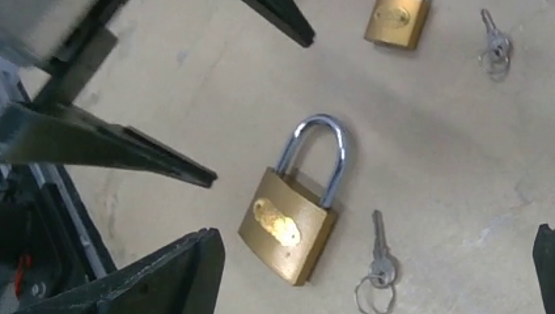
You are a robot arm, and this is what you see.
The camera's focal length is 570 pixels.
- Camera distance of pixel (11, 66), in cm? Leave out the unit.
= 84.2
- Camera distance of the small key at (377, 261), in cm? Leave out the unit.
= 32.4
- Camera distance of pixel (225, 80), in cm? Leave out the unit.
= 46.8
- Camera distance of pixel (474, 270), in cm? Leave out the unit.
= 28.0
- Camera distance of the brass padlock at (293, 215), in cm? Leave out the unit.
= 36.2
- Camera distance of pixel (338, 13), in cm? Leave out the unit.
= 38.8
